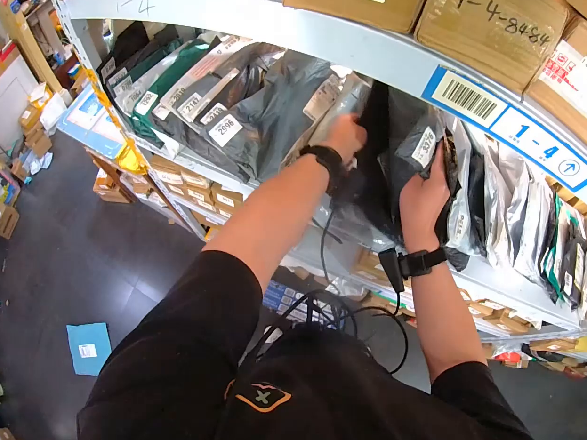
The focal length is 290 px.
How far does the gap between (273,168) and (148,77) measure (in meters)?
0.413

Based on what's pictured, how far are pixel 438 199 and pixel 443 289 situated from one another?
13.1cm

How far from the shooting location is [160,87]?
590mm

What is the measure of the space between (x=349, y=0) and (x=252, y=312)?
309 millimetres

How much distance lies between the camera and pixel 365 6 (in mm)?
180

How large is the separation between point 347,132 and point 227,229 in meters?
0.256

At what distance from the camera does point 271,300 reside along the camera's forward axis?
138.8 cm

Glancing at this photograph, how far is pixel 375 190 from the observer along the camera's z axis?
52.4 cm

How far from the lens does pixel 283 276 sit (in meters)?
1.421

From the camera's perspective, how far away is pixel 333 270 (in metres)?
0.920

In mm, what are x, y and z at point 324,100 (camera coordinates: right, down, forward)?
(57, -245, 554)

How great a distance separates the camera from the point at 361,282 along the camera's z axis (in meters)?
0.880

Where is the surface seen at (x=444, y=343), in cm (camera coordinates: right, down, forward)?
(20.0, 17.2, 32.9)

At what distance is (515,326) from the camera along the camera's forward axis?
712 mm

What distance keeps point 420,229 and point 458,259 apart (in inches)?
7.60

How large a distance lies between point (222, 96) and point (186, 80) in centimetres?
8.9

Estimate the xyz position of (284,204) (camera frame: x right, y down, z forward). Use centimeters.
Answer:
(-1.1, -1.8, 33.8)

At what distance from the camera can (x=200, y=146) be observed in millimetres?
564
